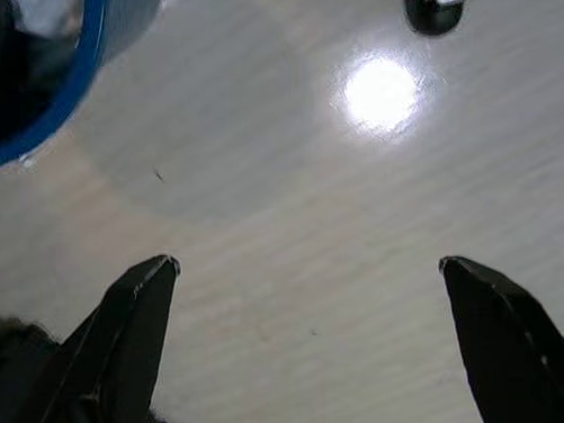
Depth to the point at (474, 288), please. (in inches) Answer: It's 3.9 inches away.
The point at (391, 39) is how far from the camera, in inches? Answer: It's roughly 21.1 inches from the lens.
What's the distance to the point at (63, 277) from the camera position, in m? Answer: Somewhere near 0.715 metres.
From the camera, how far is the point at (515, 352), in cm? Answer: Somewhere near 8.2 centimetres.
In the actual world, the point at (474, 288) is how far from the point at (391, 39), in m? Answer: roughly 0.497 metres
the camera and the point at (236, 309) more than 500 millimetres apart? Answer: Yes
